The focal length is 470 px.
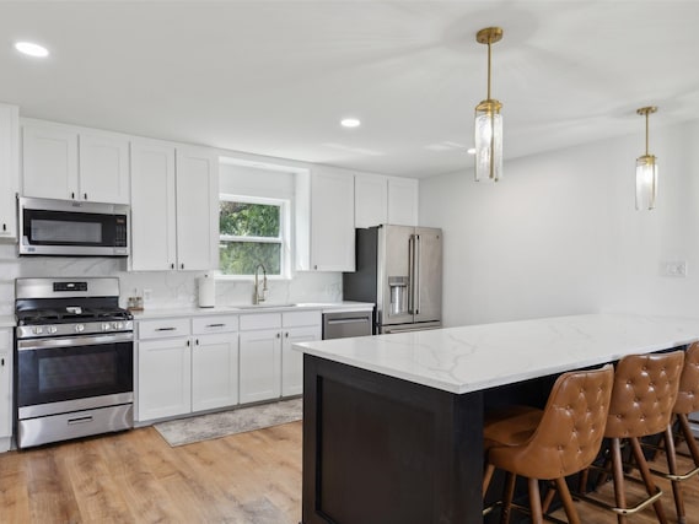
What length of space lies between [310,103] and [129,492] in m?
2.60

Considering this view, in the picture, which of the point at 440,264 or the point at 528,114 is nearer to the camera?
the point at 528,114

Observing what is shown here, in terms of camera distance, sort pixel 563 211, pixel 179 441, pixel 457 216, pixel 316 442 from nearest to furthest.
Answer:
pixel 316 442
pixel 179 441
pixel 563 211
pixel 457 216

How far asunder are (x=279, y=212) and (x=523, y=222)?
251 cm

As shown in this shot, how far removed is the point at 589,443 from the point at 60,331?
3260 millimetres

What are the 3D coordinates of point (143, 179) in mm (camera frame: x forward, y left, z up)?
(3841, 1721, 686)

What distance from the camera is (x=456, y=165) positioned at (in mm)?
5016

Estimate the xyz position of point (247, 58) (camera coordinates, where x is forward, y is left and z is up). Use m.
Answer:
(2.45, 0.54, 1.08)

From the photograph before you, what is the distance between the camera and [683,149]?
12.0 ft

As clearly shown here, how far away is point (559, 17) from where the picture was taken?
6.87 feet

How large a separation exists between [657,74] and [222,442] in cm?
363

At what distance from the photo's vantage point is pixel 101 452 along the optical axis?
124 inches

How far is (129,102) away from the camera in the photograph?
10.0 ft

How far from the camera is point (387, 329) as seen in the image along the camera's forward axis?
4894 millimetres

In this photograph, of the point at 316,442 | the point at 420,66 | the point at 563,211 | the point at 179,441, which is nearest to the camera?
the point at 316,442

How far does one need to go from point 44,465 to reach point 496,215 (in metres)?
4.37

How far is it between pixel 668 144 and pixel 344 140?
2.53 metres

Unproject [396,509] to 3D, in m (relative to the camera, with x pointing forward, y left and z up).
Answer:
(1.79, -0.18, -0.95)

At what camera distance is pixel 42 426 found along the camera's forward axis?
124 inches

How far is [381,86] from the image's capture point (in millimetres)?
2853

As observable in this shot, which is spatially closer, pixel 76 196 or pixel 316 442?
pixel 316 442

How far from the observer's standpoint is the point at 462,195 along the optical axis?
5263mm

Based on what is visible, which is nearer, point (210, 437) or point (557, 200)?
point (210, 437)
